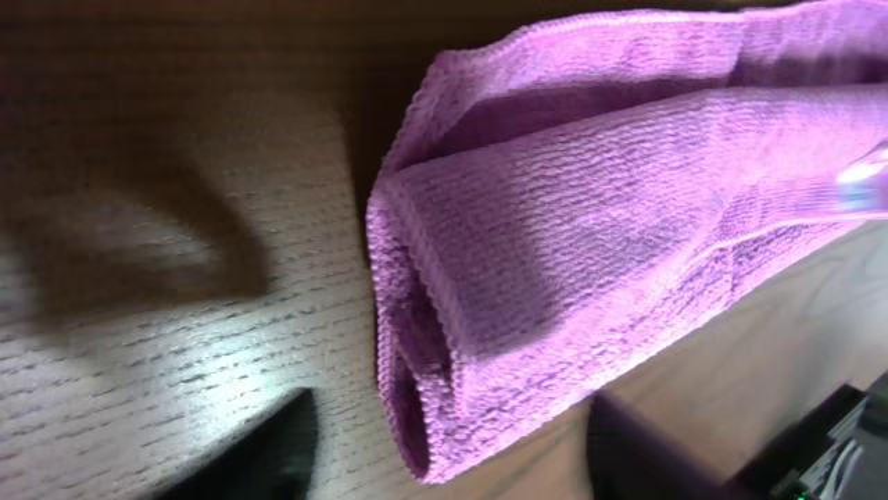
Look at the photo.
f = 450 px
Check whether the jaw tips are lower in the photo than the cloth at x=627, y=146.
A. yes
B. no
A

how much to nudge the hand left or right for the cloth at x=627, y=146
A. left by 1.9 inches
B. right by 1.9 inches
B

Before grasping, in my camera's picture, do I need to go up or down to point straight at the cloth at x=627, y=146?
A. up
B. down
A

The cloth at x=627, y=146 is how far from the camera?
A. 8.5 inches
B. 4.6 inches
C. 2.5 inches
B

